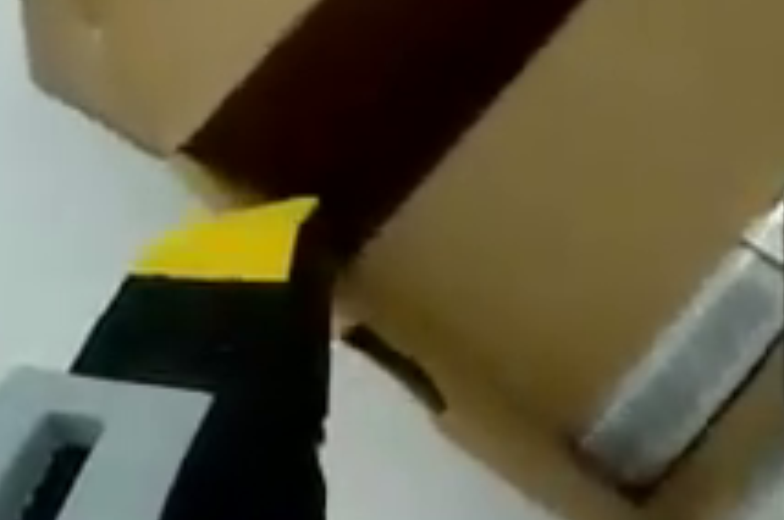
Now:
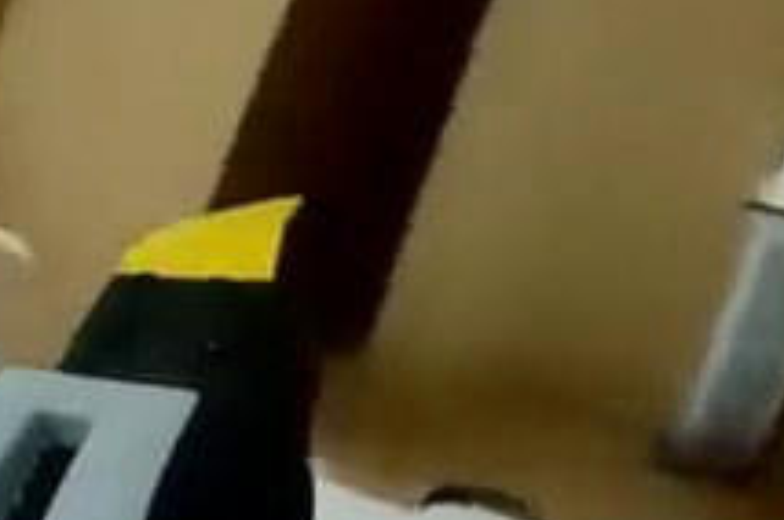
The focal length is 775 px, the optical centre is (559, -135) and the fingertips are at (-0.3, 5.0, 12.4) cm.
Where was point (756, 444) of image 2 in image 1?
[653, 462]
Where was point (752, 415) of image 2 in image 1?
[667, 433]
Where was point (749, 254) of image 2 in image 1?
[713, 283]
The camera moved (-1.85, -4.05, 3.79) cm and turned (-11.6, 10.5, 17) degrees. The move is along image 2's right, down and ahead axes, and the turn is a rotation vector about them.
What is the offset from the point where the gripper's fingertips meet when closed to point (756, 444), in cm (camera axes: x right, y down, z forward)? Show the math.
Match in image 1: (653, 462)
Lens distortion: too large to triangulate
Depth by eye ≈ 16.2 cm
Right of the camera ≈ 5.4 cm
Down from the camera ≈ 15.8 cm
From the fingertips = (right, down, depth) - fingertips = (5.4, 15.8, 16.2) - (-0.3, 5.0, 12.4) = (5.7, 10.8, 3.8) cm
Between the fingers? no
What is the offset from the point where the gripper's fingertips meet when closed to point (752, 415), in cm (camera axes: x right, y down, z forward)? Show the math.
Match in image 1: (667, 433)
Lens distortion: too large to triangulate
Depth by eye ≈ 16.6 cm
Right of the camera ≈ 5.2 cm
Down from the camera ≈ 14.9 cm
From the fingertips = (right, down, depth) - fingertips = (5.2, 14.9, 16.6) - (-0.3, 5.0, 12.4) = (5.5, 9.9, 4.2) cm
Between the fingers? no
